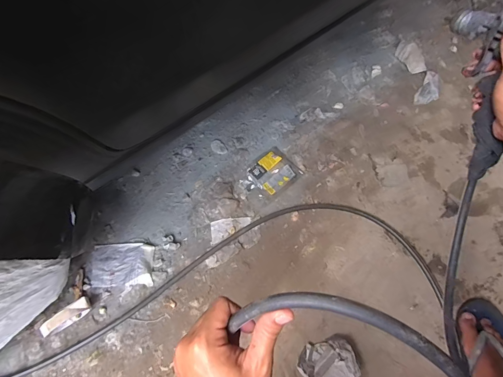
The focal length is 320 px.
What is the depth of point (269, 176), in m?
0.867
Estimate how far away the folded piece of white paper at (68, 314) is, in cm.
71.9
